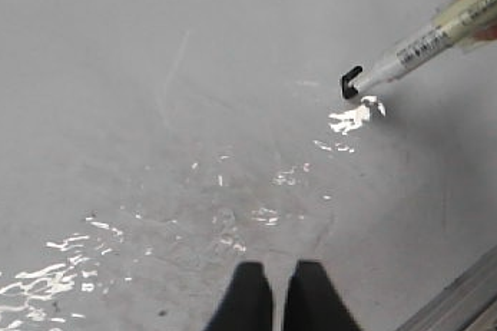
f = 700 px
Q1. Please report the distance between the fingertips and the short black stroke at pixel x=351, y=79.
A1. 24 cm

